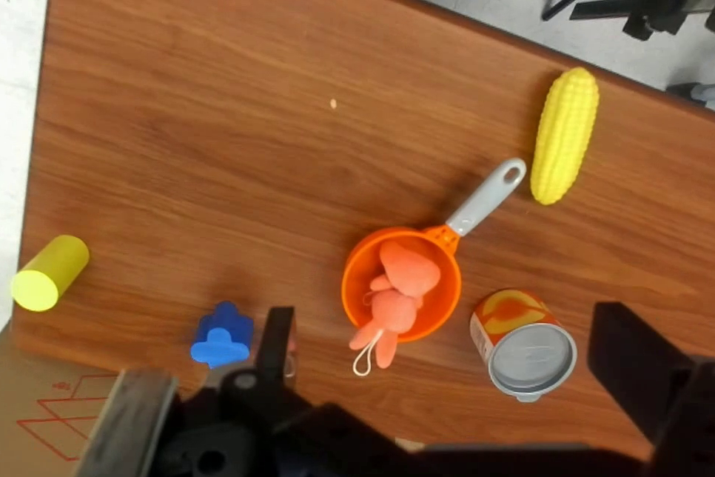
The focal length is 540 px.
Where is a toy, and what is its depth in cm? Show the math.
Position in the image: (570, 112)
Edges: (543, 204), (582, 68)
Apparent size = sqrt((582 - 543)**2 + (204 - 68)**2) = 141 px
Actual size ~ 8.9 cm
Distance from the camera = focal length * actual size / apparent size = 540 * 8.9 / 141 = 34.1 cm
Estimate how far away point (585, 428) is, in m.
0.49
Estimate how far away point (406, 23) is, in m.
0.35
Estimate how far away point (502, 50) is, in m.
0.36
